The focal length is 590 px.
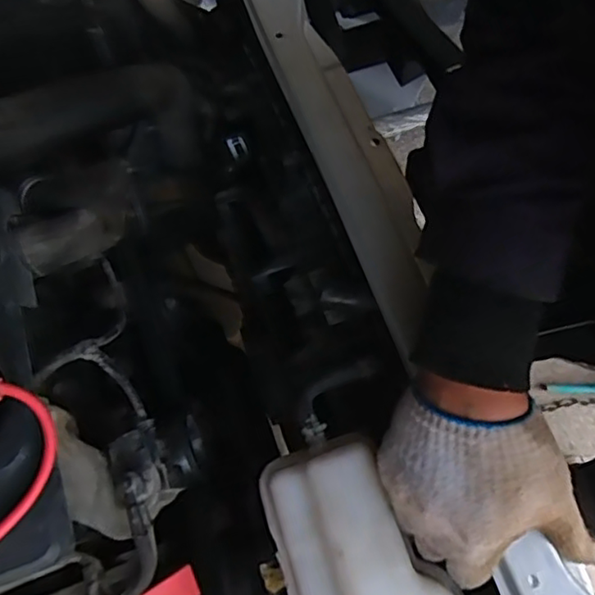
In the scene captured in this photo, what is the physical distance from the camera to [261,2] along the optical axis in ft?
1.86

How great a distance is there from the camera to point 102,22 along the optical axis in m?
0.61

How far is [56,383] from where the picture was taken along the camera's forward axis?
51.7 cm

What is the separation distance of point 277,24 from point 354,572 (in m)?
0.48

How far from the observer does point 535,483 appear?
15.15 inches

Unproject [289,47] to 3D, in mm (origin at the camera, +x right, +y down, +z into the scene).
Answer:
(-8, -249, 558)

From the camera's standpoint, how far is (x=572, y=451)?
4.246 ft

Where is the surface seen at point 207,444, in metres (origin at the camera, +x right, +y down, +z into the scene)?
(-0.112, 0.179, 0.780)

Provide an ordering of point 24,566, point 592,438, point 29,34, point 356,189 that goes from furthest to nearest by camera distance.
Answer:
point 592,438 > point 29,34 > point 356,189 > point 24,566

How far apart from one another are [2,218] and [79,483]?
9.16 inches

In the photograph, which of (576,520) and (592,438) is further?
(592,438)

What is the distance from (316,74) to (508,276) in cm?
29.5

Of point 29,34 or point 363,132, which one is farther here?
point 29,34

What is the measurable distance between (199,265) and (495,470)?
2.863 feet

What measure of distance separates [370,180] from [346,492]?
0.25 metres

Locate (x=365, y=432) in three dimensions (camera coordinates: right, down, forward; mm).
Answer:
(55, 105, 495)

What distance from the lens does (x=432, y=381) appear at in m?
0.40

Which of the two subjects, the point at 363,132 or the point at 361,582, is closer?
the point at 361,582

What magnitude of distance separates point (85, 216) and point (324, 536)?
0.33 metres

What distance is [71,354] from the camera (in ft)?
1.63

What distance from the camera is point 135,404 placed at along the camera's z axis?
0.52 metres

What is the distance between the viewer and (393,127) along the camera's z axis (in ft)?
3.82

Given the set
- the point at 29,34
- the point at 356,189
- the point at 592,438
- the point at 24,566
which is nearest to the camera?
the point at 24,566
